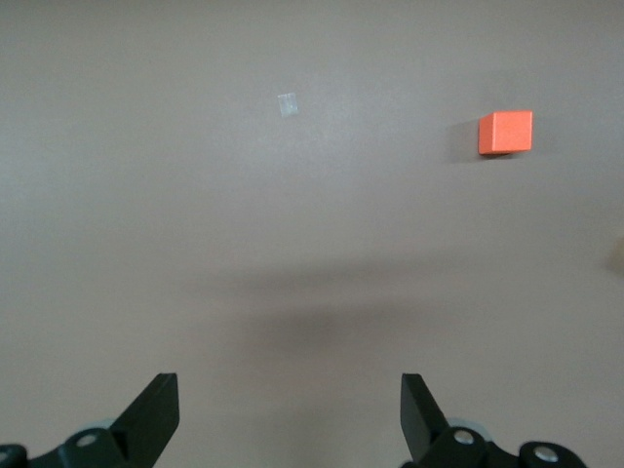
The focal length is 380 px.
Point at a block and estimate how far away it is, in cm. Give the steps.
Location: (505, 131)
Endpoints: (505, 110), (505, 153)
Apparent span = 153 − 110 = 43 px
Real span ≈ 5.4 cm
Depth = focal length × real span ÷ apparent span = 380 × 5.4 ÷ 43 = 47.7 cm
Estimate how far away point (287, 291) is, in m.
0.560
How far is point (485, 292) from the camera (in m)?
0.549
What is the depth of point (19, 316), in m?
0.582
